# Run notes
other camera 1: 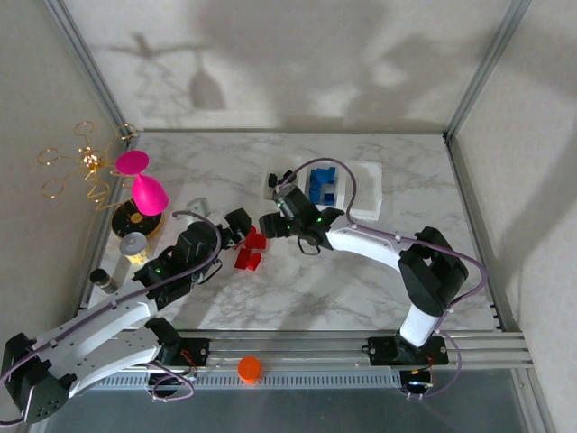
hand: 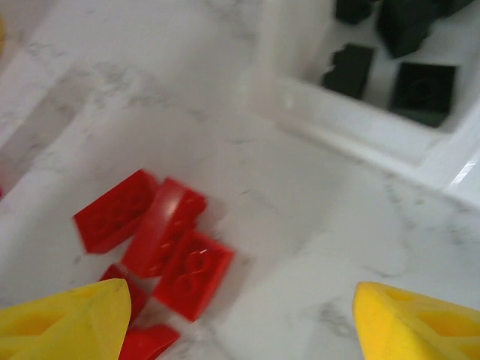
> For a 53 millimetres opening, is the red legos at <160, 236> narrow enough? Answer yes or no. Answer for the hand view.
yes
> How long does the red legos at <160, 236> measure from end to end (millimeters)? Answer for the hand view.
63
